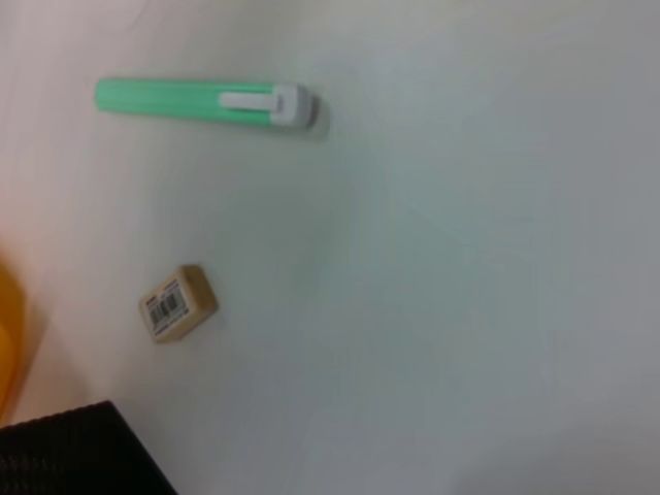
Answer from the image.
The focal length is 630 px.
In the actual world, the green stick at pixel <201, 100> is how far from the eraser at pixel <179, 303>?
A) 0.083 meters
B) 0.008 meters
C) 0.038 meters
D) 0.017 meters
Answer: A
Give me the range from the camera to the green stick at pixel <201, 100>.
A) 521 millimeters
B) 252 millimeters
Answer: B
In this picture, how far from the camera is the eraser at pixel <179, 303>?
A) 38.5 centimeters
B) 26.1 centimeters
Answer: B
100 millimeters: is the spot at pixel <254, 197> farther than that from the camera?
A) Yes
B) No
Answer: A
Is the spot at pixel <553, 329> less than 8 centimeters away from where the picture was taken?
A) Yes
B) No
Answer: B
